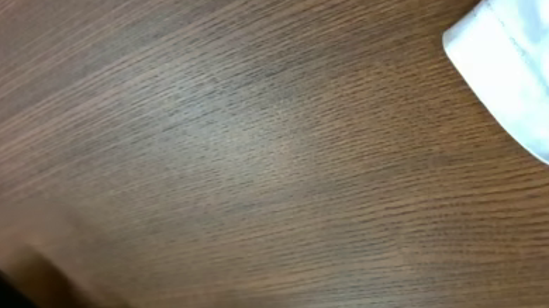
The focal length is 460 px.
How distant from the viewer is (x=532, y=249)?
18.4cm

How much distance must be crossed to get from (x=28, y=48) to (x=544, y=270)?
0.310 m

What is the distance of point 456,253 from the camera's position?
0.201 m

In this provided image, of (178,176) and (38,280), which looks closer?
(178,176)

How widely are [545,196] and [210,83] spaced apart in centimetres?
16.7

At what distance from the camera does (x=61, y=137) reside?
306 millimetres

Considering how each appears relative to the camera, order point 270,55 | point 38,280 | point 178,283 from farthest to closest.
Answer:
1. point 38,280
2. point 178,283
3. point 270,55

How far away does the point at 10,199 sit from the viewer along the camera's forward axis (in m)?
0.349

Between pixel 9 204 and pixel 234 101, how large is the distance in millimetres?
214

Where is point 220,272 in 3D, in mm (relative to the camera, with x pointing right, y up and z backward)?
(-31, -70, -273)

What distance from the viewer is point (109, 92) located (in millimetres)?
277

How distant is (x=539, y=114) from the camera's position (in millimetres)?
165

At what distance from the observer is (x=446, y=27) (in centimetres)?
18.1

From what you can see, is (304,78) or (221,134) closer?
(304,78)

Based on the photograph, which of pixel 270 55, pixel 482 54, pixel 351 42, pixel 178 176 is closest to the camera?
pixel 482 54

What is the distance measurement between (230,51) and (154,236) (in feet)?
0.422

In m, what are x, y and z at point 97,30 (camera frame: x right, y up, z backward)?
(-0.096, 0.068, -0.269)

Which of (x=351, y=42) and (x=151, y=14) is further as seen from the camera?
(x=151, y=14)

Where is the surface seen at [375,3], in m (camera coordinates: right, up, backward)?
(0.043, 0.063, -0.192)

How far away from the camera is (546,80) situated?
0.161 m

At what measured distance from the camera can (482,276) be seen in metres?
0.198

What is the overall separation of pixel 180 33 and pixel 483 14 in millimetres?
148

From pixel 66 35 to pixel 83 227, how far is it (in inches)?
4.84
